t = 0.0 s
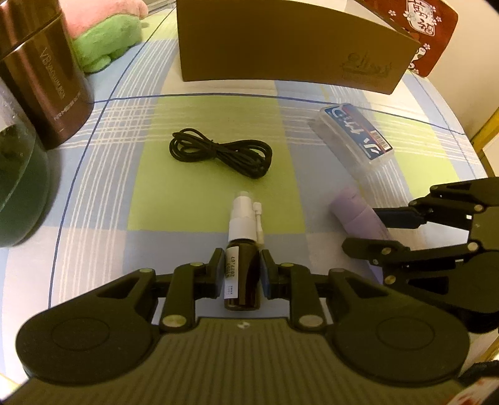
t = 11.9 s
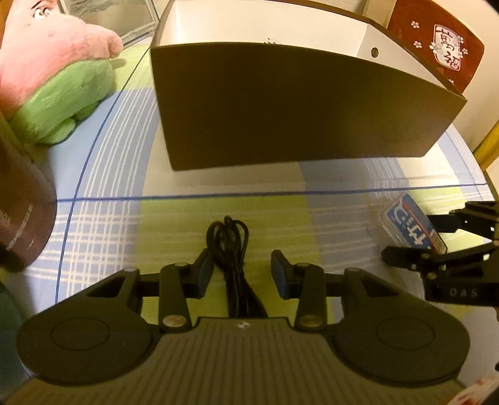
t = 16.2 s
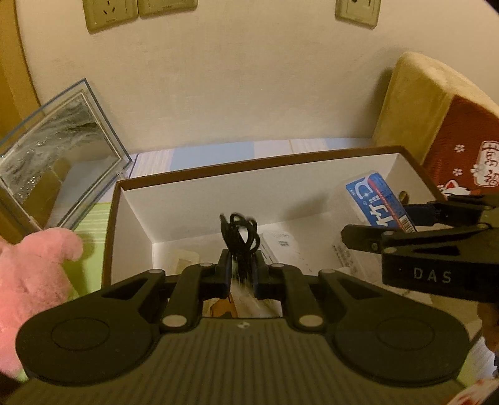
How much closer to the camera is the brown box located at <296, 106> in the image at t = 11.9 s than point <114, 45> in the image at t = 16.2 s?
0.090 m
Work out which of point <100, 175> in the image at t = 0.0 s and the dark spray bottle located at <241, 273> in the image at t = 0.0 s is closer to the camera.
The dark spray bottle located at <241, 273> in the image at t = 0.0 s
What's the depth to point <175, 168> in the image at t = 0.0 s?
0.205 m
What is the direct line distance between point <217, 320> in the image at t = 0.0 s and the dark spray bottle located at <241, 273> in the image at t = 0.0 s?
0.075 m
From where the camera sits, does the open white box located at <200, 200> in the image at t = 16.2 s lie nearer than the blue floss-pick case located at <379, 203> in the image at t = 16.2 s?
No
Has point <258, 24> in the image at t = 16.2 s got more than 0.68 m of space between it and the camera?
No
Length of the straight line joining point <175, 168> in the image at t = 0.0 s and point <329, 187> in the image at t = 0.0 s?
0.145 m
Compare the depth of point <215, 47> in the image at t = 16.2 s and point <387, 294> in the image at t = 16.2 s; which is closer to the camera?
Point <387, 294> in the image at t = 16.2 s
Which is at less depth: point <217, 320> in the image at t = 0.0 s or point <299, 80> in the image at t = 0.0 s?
Point <217, 320> in the image at t = 0.0 s
